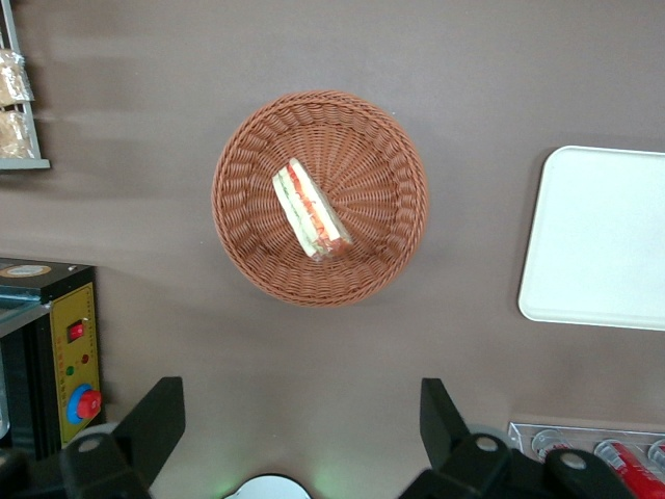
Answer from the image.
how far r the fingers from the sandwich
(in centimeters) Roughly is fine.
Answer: 36
